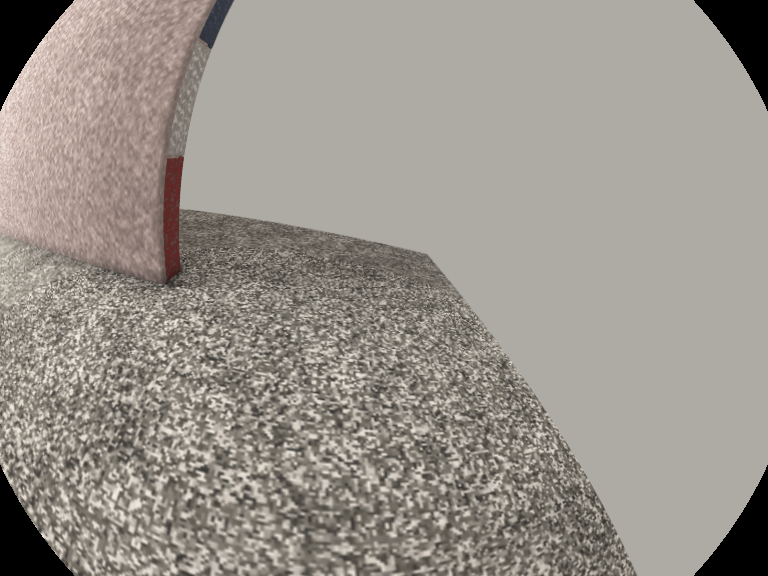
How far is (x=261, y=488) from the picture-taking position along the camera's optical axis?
0.482ft

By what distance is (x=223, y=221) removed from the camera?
71.4 cm

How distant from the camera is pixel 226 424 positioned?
188mm

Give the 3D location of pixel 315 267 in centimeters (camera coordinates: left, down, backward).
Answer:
(15.9, -4.8, -57.5)

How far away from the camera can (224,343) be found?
28.2 cm

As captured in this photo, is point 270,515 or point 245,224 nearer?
point 270,515

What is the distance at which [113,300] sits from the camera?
0.806ft

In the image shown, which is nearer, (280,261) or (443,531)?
(443,531)

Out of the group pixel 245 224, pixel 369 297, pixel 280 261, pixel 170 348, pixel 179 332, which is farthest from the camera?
pixel 245 224

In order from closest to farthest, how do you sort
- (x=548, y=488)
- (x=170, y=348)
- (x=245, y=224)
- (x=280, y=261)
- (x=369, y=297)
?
(x=548, y=488), (x=170, y=348), (x=369, y=297), (x=280, y=261), (x=245, y=224)

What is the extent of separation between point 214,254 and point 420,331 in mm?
481

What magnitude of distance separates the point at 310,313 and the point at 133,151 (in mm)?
425

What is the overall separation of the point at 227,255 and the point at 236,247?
0.194 feet

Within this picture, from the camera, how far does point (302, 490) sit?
15.9 cm

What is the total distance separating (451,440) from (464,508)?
8.5cm

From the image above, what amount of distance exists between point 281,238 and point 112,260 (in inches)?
18.72

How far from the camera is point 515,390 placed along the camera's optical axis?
349 mm

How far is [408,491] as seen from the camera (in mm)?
181

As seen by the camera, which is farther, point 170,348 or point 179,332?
point 179,332

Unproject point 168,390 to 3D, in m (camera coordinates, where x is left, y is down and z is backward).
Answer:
(0.230, 0.109, -0.187)

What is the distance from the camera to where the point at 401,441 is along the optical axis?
23.4cm

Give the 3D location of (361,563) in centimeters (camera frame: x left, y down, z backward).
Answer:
(1.7, 20.7, -11.0)

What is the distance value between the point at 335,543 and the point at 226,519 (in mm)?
86
